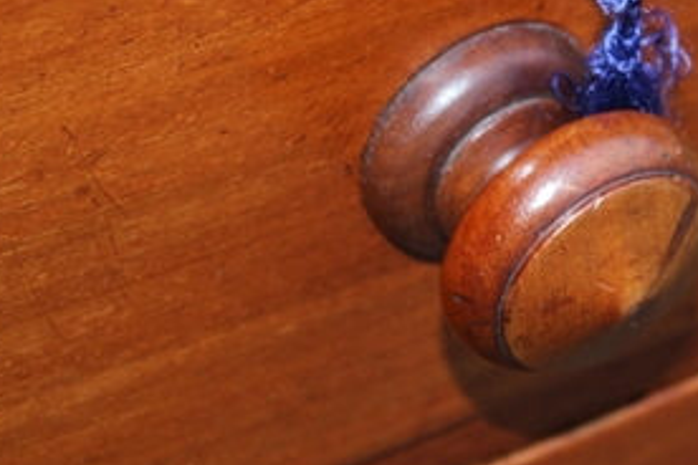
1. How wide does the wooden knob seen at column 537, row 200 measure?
Roughly 4.2 cm.
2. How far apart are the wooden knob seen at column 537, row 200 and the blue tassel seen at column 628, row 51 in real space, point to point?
Roughly 3.9 cm.
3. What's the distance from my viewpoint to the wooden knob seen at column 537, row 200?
Roughly 38.0 cm.
